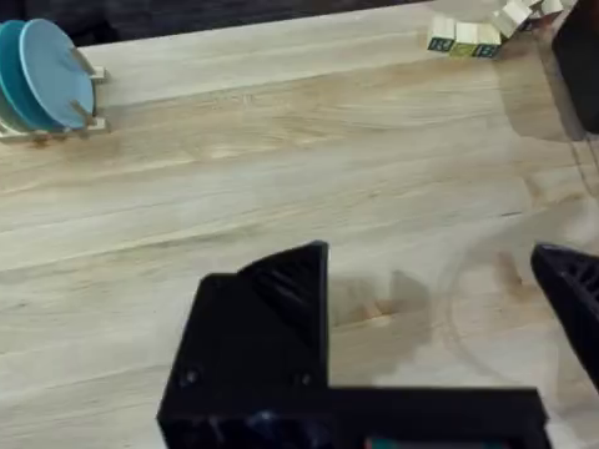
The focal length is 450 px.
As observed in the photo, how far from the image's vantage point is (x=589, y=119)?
20.96 inches

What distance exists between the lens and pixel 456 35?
0.588m

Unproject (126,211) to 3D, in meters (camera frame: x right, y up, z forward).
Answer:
(-0.206, 0.016, 0.560)

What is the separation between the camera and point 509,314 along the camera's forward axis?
0.533m

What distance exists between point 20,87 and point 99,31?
1300 mm

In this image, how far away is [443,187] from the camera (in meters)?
0.569

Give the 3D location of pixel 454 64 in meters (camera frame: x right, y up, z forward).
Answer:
(0.213, 0.219, 0.612)

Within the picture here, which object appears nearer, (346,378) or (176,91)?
(346,378)

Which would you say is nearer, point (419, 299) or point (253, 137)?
point (419, 299)

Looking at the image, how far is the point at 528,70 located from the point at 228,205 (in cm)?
44.7

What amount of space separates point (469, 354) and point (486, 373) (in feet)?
0.091

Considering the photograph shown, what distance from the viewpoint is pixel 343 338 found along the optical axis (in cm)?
52.6

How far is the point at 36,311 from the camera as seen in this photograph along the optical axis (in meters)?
0.532

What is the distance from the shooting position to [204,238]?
0.552 metres

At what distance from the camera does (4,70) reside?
1.562ft

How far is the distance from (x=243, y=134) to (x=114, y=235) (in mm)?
198

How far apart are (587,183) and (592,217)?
46mm

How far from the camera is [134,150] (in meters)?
0.579

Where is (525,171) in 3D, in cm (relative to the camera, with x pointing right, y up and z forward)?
(29.6, 6.9, 57.6)

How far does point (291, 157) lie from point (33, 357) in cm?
37.1

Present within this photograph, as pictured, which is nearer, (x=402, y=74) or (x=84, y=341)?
(x=84, y=341)
